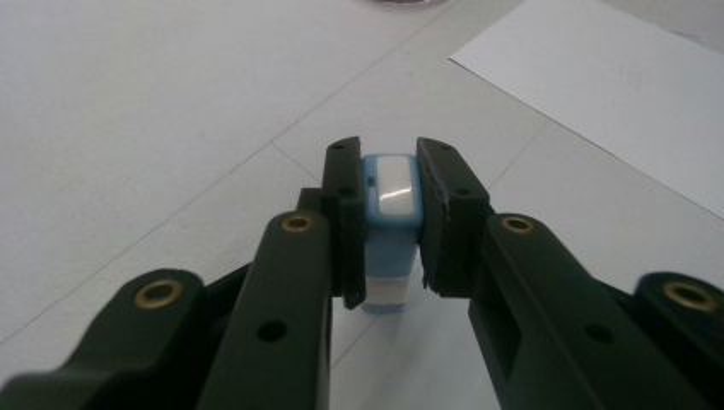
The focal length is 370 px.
Say the depth of the paper seen at [615, 94]. No need to be exact.
~19 centimetres

is the spot at [634, 257] further away than 20 centimetres from cam
no

Checking: how far is the spot at [128, 286] from my camera right now? No need to be exact.
~6 centimetres

What margin of depth does the spot at [523, 110] have over the spot at [226, 241]? No need to be exact.
~3 centimetres

Quick one: depth of the spot at [217, 169]? No need to be exact.
~17 centimetres

